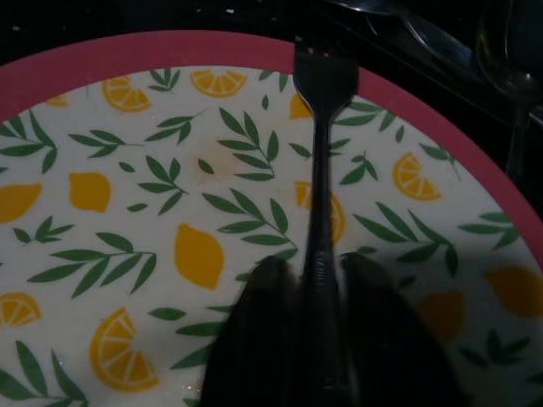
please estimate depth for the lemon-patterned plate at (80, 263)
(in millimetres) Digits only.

106

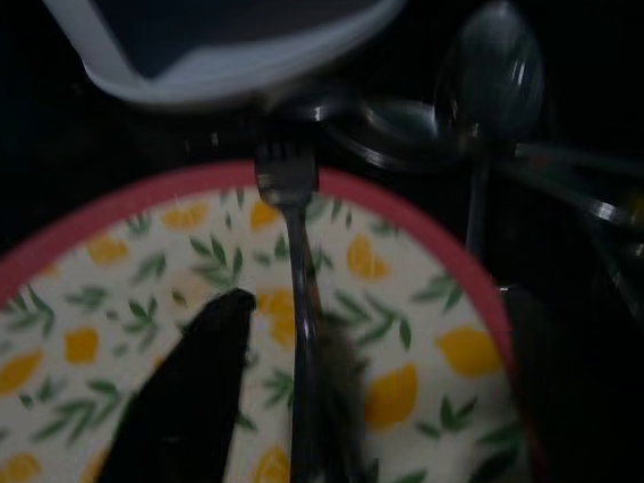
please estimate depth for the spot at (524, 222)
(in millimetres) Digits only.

159

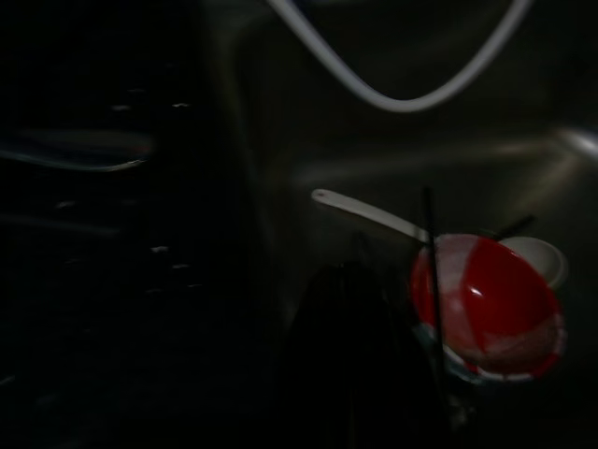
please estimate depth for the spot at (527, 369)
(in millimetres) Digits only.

256

